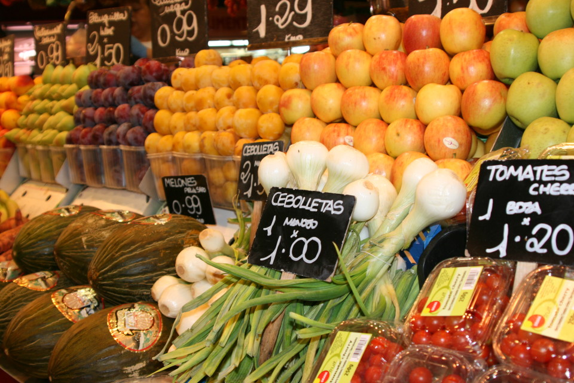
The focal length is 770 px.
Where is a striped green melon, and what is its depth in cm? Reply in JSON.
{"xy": [140, 256], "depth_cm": 137.0}
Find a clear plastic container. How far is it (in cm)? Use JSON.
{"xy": [461, 304], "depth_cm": 84.0}
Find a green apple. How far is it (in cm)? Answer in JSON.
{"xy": [531, 99], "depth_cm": 112.1}
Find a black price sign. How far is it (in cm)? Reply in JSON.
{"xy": [302, 231], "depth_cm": 101.8}
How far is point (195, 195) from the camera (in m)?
1.58
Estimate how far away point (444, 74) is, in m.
1.30
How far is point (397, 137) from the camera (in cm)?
127.9
